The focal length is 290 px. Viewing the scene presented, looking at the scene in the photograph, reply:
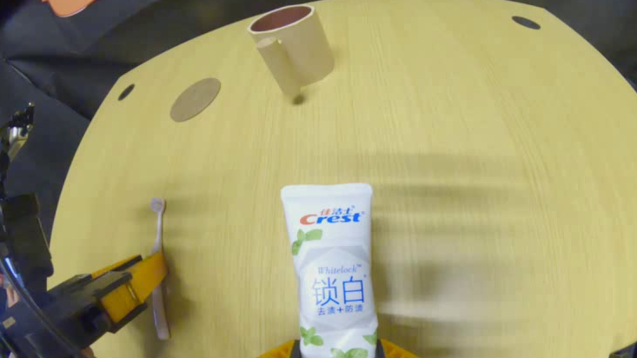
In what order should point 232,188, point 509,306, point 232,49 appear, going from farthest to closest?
1. point 232,49
2. point 232,188
3. point 509,306

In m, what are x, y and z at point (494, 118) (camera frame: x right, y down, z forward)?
(0.191, -0.085, 0.259)

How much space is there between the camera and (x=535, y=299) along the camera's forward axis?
0.536ft

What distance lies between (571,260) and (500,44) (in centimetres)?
36.2

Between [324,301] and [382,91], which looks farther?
[382,91]

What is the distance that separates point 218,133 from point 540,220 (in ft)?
1.288

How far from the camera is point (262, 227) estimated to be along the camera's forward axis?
10.62 inches

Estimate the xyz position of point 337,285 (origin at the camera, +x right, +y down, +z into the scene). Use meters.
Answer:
(0.008, 0.051, 0.111)

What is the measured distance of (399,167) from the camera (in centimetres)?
26.1

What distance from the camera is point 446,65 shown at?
1.031 feet

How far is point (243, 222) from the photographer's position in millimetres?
280

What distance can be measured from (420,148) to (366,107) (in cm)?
8.6

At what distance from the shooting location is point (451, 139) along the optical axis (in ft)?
0.855

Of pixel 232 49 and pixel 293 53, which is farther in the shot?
pixel 232 49

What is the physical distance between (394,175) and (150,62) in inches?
28.34

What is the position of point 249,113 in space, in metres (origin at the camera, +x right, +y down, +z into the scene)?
(-0.091, -0.102, 0.358)

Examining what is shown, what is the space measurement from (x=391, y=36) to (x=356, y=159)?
0.264 meters

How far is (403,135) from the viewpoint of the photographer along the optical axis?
27.8cm

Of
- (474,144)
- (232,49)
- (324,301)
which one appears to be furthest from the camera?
(232,49)

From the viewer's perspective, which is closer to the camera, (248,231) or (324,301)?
(324,301)

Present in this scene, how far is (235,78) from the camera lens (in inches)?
16.23

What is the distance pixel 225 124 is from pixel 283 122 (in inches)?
3.62

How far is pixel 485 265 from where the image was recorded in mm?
194
